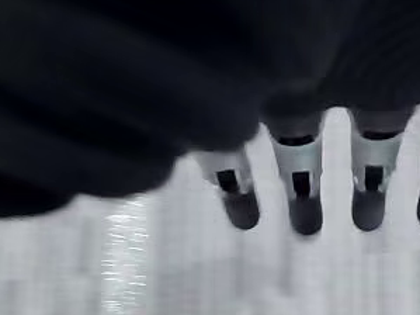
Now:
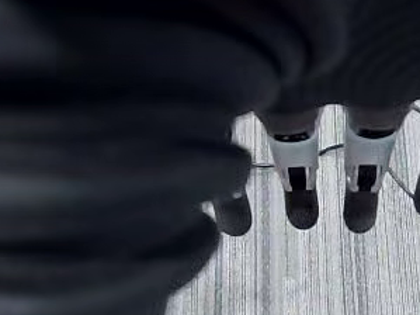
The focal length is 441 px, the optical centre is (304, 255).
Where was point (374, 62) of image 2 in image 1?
on the gripper
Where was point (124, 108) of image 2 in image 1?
on the gripper
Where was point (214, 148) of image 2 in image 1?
on the gripper
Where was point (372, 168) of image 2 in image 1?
on the gripper
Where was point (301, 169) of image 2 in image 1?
on the gripper
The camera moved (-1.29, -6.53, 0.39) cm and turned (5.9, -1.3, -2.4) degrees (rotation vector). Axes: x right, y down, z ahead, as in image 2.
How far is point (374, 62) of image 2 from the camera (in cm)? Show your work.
In image 1: it moves with the camera, so can't triangulate
Estimated depth ≈ 9.5 cm
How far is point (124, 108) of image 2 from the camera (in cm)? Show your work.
In image 1: it moves with the camera, so can't triangulate
Estimated depth ≈ 6.2 cm
